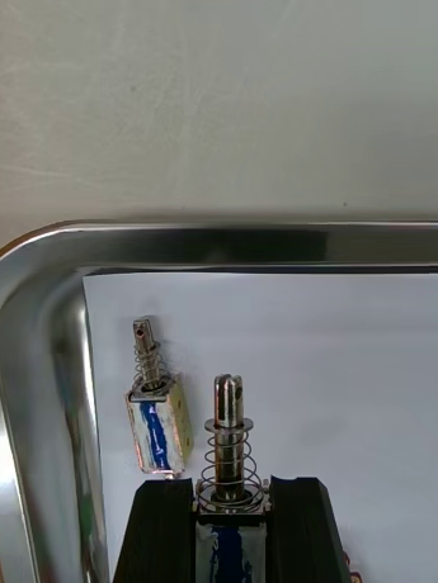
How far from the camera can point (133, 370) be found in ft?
0.564

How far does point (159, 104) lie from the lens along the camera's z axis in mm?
141

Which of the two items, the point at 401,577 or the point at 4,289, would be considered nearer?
the point at 4,289

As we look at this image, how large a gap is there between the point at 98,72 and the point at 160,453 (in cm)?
12.0

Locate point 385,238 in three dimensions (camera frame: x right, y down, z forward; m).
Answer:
(0.044, -0.014, 0.130)

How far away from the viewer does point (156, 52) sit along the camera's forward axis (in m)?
0.135

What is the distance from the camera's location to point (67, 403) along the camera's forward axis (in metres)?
0.168

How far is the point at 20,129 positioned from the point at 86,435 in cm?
10.4

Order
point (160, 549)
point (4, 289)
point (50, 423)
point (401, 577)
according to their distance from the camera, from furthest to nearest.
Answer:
point (401, 577) > point (50, 423) > point (4, 289) > point (160, 549)

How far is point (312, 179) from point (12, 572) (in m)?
0.158

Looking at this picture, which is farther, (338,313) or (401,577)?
(401,577)

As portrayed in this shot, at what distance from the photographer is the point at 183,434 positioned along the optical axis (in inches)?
6.71

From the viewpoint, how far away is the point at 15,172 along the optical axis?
0.147 m

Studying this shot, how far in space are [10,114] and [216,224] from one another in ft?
0.229

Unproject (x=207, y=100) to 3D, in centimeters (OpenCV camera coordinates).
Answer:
(-0.3, -5.5, 14.1)

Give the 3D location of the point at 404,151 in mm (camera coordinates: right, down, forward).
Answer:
(57, -43, 149)

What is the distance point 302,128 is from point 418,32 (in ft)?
0.138

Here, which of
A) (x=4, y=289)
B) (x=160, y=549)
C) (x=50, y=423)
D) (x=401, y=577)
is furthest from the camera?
(x=401, y=577)

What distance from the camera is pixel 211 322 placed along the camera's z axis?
166 millimetres

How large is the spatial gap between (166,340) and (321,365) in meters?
0.054

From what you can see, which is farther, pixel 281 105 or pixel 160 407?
pixel 160 407

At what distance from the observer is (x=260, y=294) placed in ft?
0.535

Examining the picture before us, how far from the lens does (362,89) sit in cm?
14.1
